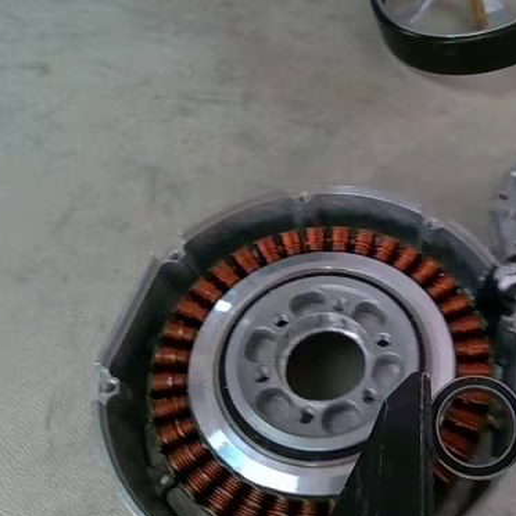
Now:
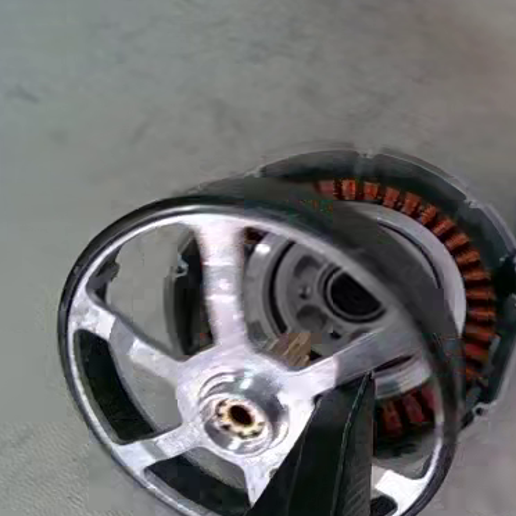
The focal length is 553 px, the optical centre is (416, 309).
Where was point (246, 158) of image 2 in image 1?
[183, 223]
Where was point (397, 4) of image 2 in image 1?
[333, 28]
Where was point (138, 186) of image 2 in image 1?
[65, 275]
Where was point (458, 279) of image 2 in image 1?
[436, 314]
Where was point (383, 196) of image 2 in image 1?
[331, 240]
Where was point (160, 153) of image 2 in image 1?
[87, 234]
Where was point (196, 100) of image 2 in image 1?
[123, 169]
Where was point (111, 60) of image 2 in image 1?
[28, 144]
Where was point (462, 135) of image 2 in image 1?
[423, 150]
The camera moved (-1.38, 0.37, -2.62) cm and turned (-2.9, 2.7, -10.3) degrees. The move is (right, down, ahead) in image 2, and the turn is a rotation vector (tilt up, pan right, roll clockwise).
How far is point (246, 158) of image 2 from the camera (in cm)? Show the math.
Match in image 1: (183, 223)
Lens distortion: small
With the camera's turn undone = (183, 223) rotated by (2.9, -2.7, 10.3) degrees = (171, 148)
Shift in x = 171 − 246 = -75 px
Pixels from centre = 171 − 416 = -245 px
Depth = (focal length × move right − pixels from centre × move ahead) / shift = (553 × (-1.38) − (-245) × (-2.62)) / (-75) = (-763.14 − 641.9) / (-75) = -1405.04 / (-75) = 18.7 cm
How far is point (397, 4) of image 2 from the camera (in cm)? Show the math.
Match in image 1: (333, 28)
Lens distortion: small
With the camera's turn undone = (333, 28) rotated by (2.9, -2.7, 10.3) degrees = (360, -23)
Shift in x = 360 − 397 = -37 px
Pixels from centre = 360 − 416 = -56 px
Depth = (focal length × move right − pixels from centre × move ahead) / shift = (553 × (-1.38) − (-56) × (-2.62)) / (-37) = (-763.14 − 146.72) / (-37) = -909.86 / (-37) = 24.6 cm
